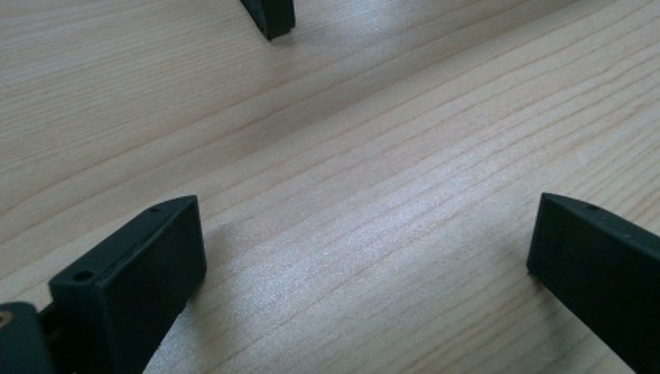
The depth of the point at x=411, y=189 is 5cm.
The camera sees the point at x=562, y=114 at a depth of 6cm.
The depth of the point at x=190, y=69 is 7cm.
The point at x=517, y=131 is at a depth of 6cm.
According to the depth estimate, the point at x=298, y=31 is 7cm from the camera.
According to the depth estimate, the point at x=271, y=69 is 7cm from the camera.
